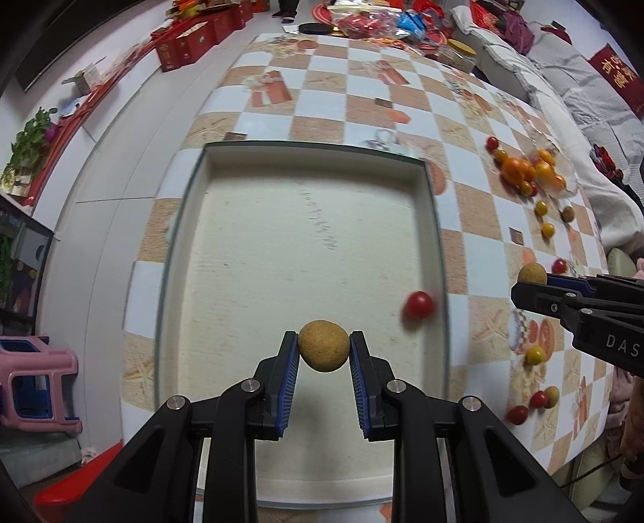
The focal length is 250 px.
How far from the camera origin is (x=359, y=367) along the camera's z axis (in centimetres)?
8.9

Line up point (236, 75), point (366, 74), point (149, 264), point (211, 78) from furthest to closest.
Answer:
point (211, 78) → point (366, 74) → point (236, 75) → point (149, 264)

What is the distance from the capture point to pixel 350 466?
15.5 cm

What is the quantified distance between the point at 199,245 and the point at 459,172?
0.945 ft

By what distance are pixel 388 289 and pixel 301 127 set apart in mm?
199

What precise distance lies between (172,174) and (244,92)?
0.15 metres

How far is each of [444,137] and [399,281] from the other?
21.7 cm

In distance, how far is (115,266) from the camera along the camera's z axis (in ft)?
2.37

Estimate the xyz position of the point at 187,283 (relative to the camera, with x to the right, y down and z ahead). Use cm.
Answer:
(-11.2, 0.7, 18.2)

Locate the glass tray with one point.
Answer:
(436, 249)

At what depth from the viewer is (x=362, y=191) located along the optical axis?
0.719 ft

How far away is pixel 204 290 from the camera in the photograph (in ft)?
0.60

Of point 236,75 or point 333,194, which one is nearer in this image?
point 333,194

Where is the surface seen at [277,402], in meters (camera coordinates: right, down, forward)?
(-0.015, 0.041, 0.071)

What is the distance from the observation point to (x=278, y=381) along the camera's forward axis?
3.12 inches

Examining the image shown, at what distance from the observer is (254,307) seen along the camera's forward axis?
182mm

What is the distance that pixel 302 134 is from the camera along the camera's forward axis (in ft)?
0.79

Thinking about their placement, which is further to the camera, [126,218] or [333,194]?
[126,218]

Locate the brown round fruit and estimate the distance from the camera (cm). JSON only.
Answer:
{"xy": [323, 350], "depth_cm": 10.4}

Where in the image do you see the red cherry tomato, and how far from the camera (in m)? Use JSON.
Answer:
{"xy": [418, 304], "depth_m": 0.178}
